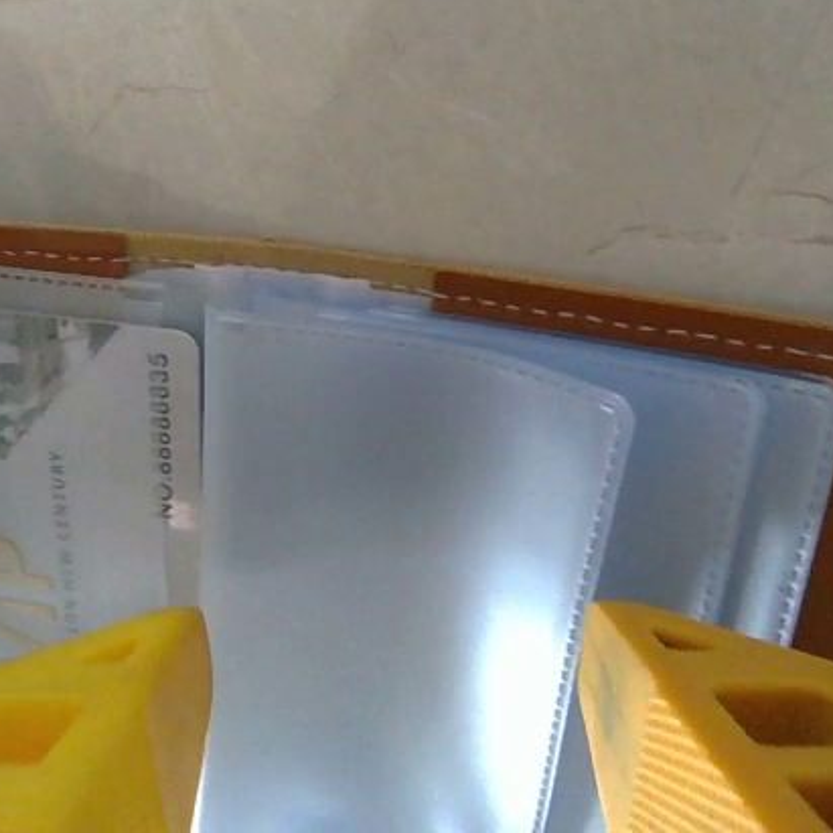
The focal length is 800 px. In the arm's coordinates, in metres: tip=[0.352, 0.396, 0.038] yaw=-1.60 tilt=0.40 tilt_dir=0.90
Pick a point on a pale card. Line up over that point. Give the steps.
Pale card: pixel (27, 448)
Going straight down, the gripper lands at: (431, 579)
Error right in the picture ≈ -0.057 m
Error up in the picture ≈ 0.016 m
Picture right, in the arm's axes = (cos(yaw), sin(yaw)) = (cos(-1.60), sin(-1.60)) = (-0.029, -1.000)
Picture up, in the arm's axes = (-sin(yaw), cos(yaw)) = (1.000, -0.029)
Move = error right × picture right + error up × picture up = -0.057 × (-0.029, -1.000) + 0.016 × (1.000, -0.029) = (0.018, 0.057) m
New position = tip + move = (0.352, 0.396) + (0.018, 0.057) = (0.370, 0.453) m
Distance to move = √(0.018² + 0.057²) = 0.060 m
Lined up to begin with (within 0.02 m)? 0.060 ≥ 0.02, so no
